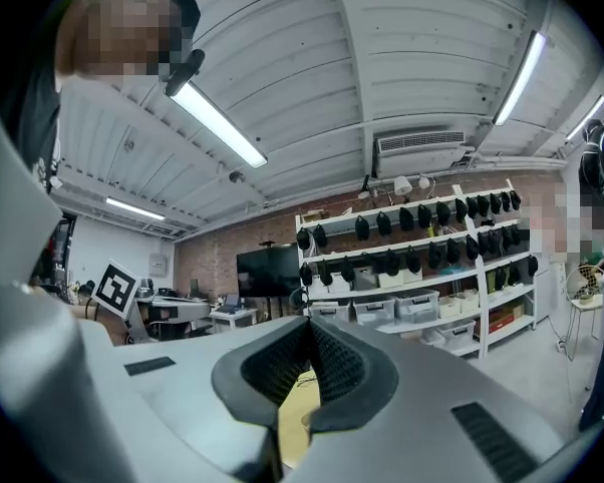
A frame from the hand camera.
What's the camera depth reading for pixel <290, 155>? Somewhere near 2.02 meters.
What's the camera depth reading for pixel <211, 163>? Somewhere near 1.85 meters.
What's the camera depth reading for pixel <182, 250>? Somewhere near 4.19 meters.
